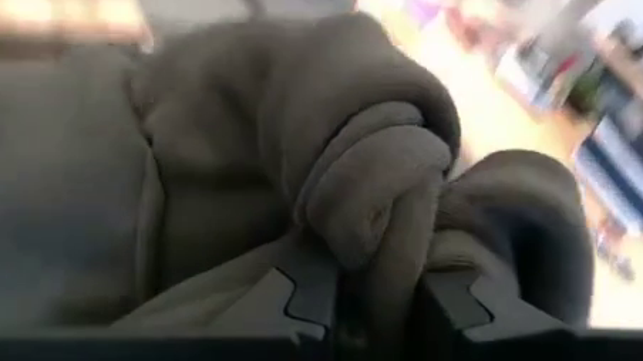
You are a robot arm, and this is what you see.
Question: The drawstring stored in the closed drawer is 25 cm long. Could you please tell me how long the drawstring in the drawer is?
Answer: 25 cm

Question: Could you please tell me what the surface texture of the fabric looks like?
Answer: Soft and folded

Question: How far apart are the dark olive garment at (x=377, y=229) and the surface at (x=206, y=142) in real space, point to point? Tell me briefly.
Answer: Estimated: 6.9 cm.

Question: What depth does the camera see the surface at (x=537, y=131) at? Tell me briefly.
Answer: Roughly 109.3 cm from the viewpoint.

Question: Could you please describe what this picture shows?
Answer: A close-up of bunched, brownish-grey fabric at the jaws of a dark gripper, with a bright, blurry, cluttered room behind it.

